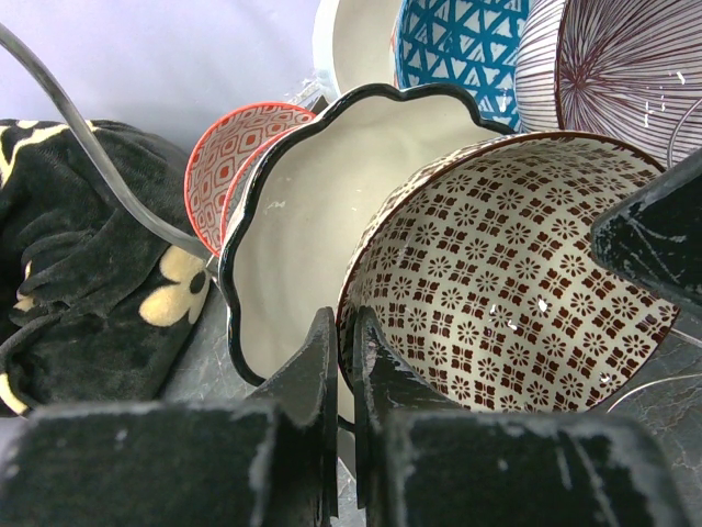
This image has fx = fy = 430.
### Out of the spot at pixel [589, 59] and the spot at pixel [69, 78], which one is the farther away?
The spot at pixel [69, 78]

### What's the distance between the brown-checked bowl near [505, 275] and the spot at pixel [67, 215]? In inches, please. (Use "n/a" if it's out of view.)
15.6 inches

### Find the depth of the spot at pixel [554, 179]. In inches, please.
5.8 inches

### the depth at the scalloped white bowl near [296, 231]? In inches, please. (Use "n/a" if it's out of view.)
6.1 inches

